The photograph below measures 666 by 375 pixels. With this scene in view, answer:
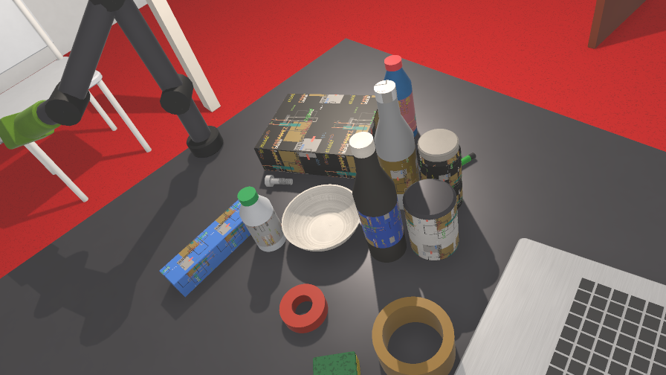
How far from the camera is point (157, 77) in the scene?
0.85 m

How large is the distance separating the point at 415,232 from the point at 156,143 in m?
2.02

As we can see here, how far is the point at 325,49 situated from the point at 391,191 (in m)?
2.14

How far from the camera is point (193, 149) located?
38.09 inches

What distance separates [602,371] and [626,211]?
0.26 m

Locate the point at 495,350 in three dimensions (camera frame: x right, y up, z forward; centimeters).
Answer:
(20.3, -20.3, 56.4)

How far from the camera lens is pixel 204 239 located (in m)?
0.77

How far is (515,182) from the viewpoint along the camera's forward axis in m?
0.74

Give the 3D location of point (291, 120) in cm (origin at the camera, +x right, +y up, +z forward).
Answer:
(-8.4, 13.5, 90.1)

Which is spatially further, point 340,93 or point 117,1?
point 340,93

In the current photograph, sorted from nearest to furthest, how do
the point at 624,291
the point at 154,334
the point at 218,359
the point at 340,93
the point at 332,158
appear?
the point at 624,291
the point at 218,359
the point at 154,334
the point at 332,158
the point at 340,93

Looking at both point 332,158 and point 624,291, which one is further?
point 332,158

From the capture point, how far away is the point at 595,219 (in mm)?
666

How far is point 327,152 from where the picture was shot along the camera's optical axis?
0.81m

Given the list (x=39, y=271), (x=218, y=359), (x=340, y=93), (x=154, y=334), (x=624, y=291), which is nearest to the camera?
(x=624, y=291)

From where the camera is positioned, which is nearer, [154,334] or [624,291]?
[624,291]

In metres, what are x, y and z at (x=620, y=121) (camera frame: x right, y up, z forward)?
(1.095, 0.251, 1.716)

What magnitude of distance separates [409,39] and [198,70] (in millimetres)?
1129

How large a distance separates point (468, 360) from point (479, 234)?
0.664ft

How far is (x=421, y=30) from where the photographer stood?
247.6 centimetres

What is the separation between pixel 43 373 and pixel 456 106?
0.86 m

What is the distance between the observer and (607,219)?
0.66 meters

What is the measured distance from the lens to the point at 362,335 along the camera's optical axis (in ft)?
2.07
